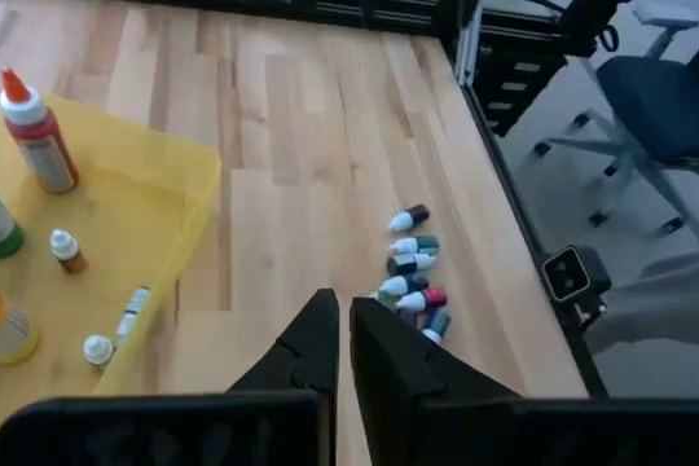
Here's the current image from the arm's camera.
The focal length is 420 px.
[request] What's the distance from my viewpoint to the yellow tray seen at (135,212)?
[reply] About 38.8 cm.
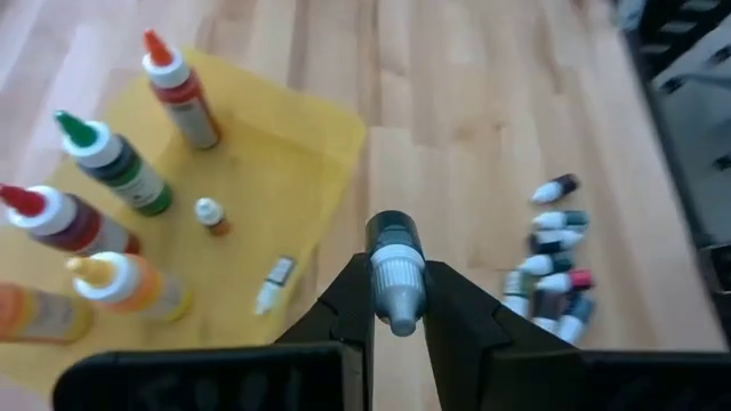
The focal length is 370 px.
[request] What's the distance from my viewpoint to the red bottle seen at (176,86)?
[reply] About 26.9 cm.
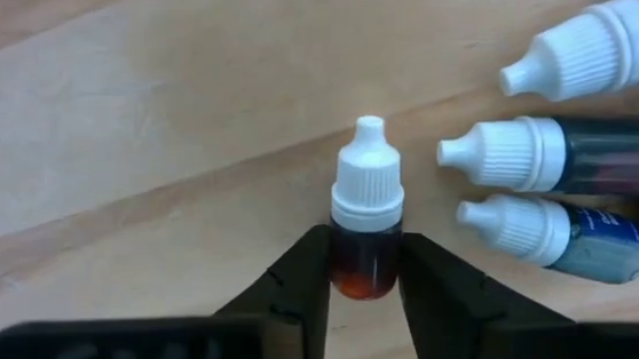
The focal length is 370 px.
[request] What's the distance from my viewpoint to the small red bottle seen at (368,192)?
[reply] About 8.8 cm.
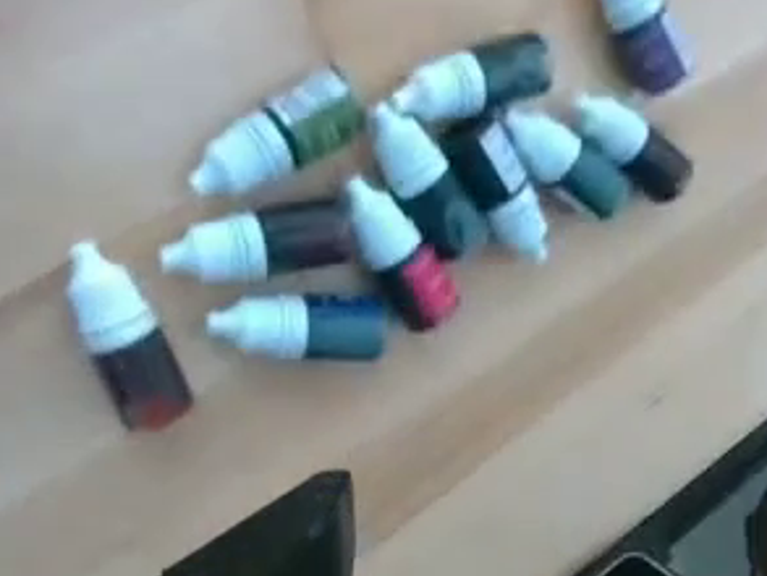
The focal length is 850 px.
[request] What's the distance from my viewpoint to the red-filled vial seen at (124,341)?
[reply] About 20.7 cm.
